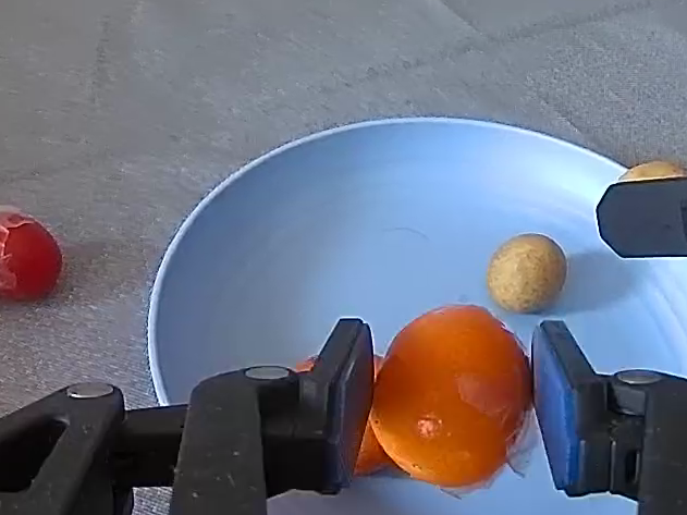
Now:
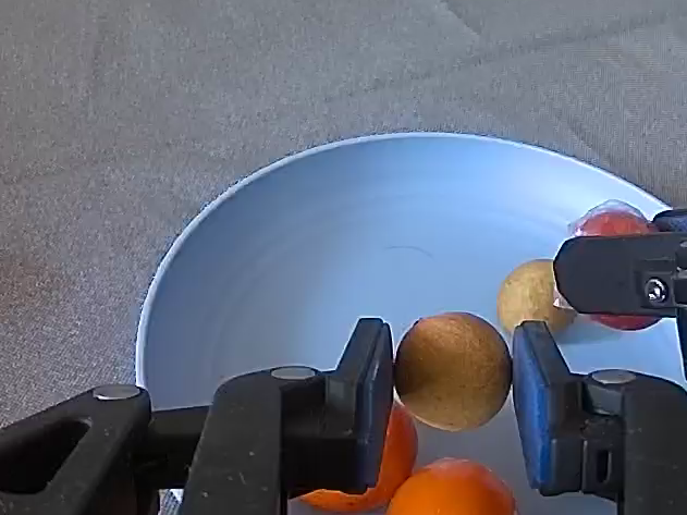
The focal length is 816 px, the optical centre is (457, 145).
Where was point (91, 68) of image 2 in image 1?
[96, 65]
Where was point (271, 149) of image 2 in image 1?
[272, 139]
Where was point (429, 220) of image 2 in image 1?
[424, 202]
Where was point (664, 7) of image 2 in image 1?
out of view
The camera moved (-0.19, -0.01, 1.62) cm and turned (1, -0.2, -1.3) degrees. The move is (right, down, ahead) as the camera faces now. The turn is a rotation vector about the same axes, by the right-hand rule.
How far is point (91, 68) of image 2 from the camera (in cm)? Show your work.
Match in image 1: (96, 65)
Lens distortion: too large to triangulate
Depth by eye ≈ 35.6 cm
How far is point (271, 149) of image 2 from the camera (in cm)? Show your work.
Match in image 1: (272, 139)
Lens distortion: small
Without the rotation = (272, 139) rotated by (-1, 0.2, 1.3) degrees = (275, 149)
Disparity in x = 275 − 271 = 4 px, too small to triangulate
Depth by eye ≈ 33.0 cm
